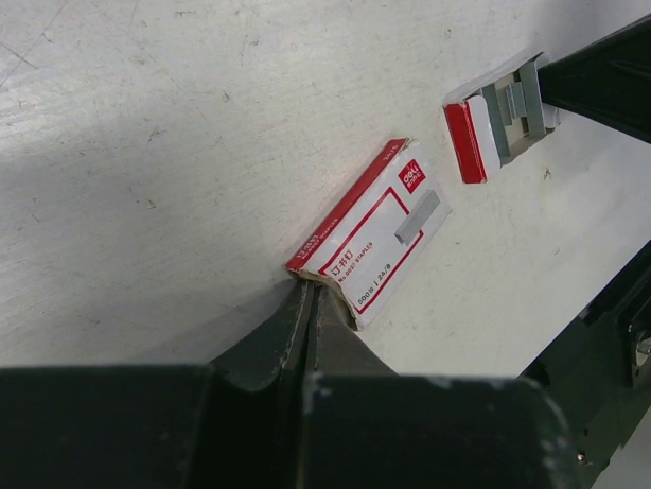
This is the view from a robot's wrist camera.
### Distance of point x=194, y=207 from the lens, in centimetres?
The depth of point x=194, y=207 is 12.6 cm.

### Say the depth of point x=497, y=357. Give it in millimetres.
In this image, the depth of point x=497, y=357 is roughly 229 mm.

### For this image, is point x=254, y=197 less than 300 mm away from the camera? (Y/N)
Y.

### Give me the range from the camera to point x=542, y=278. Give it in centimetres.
The range from the camera to point x=542, y=278 is 24.5 cm.

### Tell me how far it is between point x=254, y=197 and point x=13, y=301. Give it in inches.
distance from point x=254, y=197 to point x=13, y=301 is roughly 2.8 in

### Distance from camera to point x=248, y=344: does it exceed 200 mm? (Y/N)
N.

